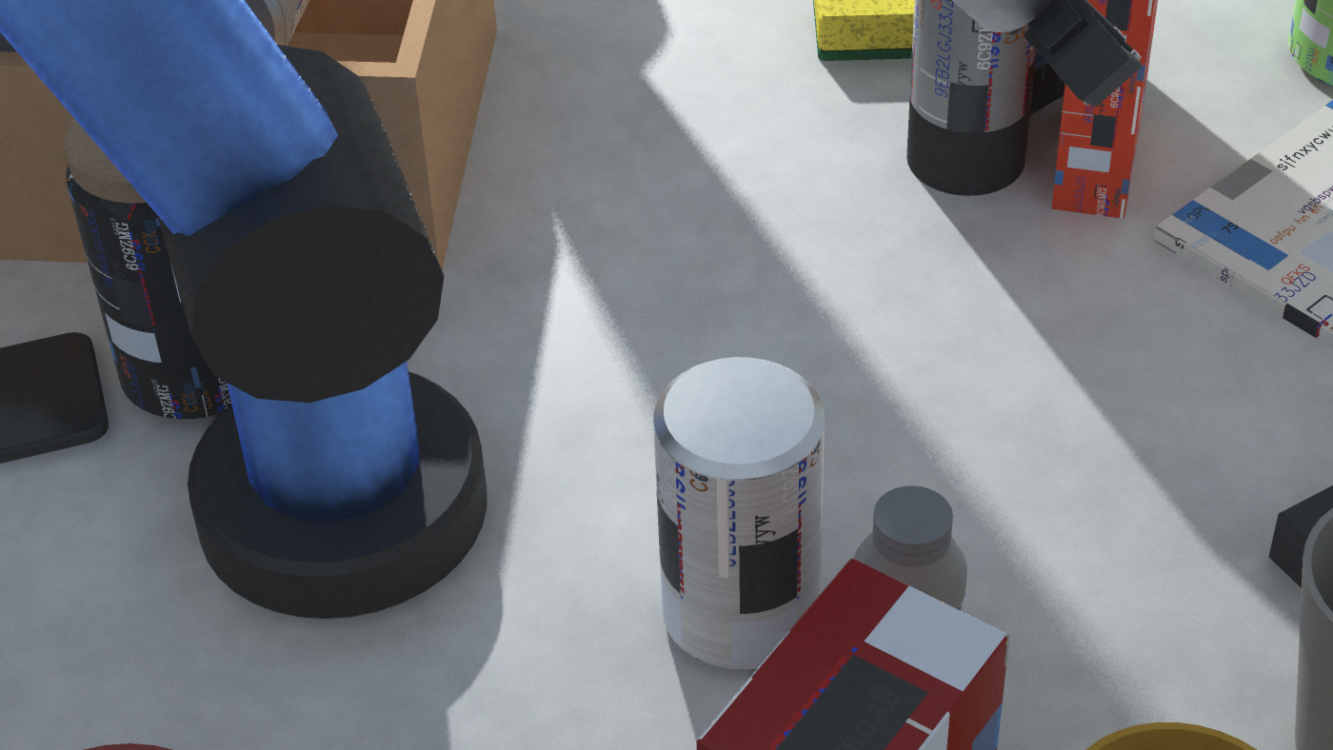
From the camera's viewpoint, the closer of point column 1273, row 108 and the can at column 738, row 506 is the can at column 738, row 506.
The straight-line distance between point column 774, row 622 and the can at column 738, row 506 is 7.4 cm.
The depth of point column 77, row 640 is 99.9 cm.
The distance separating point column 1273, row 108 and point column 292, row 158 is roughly 57.9 cm.
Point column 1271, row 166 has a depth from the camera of 118.3 cm.
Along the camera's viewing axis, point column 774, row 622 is 95.5 cm out.
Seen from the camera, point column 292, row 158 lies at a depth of 87.1 cm.
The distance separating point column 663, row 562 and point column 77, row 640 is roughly 25.2 cm.
